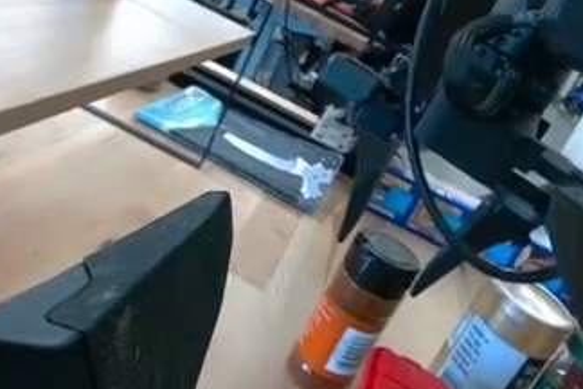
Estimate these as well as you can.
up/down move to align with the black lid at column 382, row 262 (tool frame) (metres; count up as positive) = -0.15
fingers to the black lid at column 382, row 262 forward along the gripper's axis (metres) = 0.20
